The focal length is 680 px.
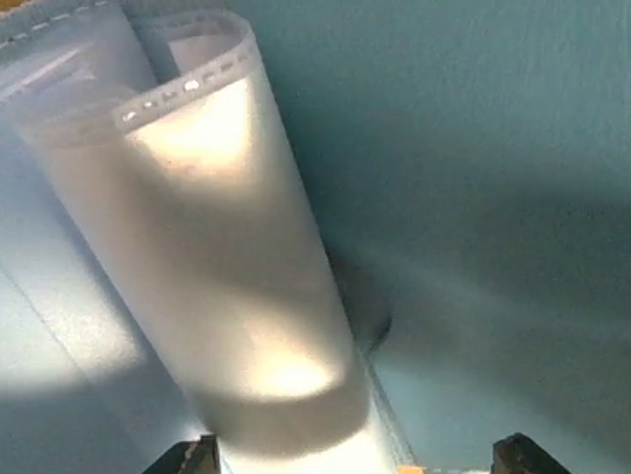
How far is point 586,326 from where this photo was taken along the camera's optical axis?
88 millimetres

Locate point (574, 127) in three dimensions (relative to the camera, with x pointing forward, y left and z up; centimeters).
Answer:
(7.2, -2.8, 1.2)

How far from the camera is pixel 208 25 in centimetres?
7.5

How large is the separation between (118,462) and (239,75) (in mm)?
54

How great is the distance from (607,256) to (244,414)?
5.1 centimetres

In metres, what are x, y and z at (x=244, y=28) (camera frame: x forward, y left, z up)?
(0.072, 0.007, 0.022)

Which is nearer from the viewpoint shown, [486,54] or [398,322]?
[486,54]

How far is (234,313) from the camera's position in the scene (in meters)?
0.082

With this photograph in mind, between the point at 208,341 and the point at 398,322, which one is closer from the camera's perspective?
the point at 208,341

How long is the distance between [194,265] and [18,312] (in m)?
0.020

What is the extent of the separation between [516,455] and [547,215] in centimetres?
3.1

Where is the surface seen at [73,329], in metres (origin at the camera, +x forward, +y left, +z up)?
(0.081, 0.028, -0.011)

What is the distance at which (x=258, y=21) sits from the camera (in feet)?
0.254

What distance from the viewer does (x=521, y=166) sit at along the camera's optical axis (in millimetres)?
78

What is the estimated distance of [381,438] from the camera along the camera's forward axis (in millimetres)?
110

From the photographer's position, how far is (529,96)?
72mm

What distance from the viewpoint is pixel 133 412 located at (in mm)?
89

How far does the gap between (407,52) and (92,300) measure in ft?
0.152

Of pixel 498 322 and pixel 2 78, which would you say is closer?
pixel 2 78

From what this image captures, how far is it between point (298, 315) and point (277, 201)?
0.052 feet

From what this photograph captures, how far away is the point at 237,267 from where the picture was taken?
3.08 inches
